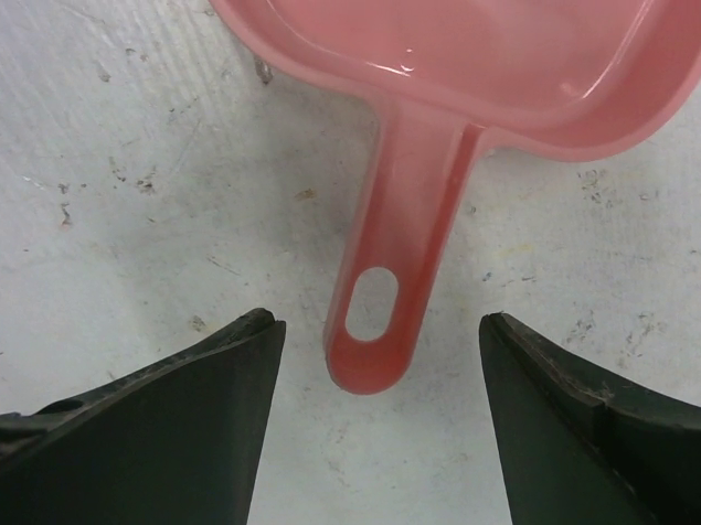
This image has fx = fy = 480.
Q1. The spot at pixel x=248, y=134 — depth? Answer in mm. Answer in a sentence.
A1. Seen from the camera, the spot at pixel x=248, y=134 lies at a depth of 154 mm.

Q2. I need to know: is the spot at pixel x=267, y=147 over 370 mm from the camera? (yes/no)
A2. No.

Q3. Depth estimate for the spot at pixel x=226, y=413, please. Answer in mm. Answer in a sentence.
A3. Relative to the camera, the spot at pixel x=226, y=413 sits at a depth of 103 mm.

Q4. Which is farther away in this picture, the spot at pixel x=542, y=147 or the spot at pixel x=147, y=247? Answer in a sentence.
A4. Ranking the spot at pixel x=542, y=147 and the spot at pixel x=147, y=247 by depth, the farther comes out as the spot at pixel x=147, y=247.

Q5. I want to know how far the spot at pixel x=433, y=244 is from the camera. Answer in mm. Answer in a sentence.
A5. The depth of the spot at pixel x=433, y=244 is 145 mm.

Q6. Along the viewing direction, how far away is the spot at pixel x=42, y=228? Answer in mm. Answer in a sentence.
A6. The estimated depth of the spot at pixel x=42, y=228 from the camera is 165 mm.

Q7. In the actual world, the spot at pixel x=433, y=244 is how far from the spot at pixel x=226, y=413? Answer in mm. Answer in a sentence.
A7. The segment joining the spot at pixel x=433, y=244 and the spot at pixel x=226, y=413 has a length of 76 mm.

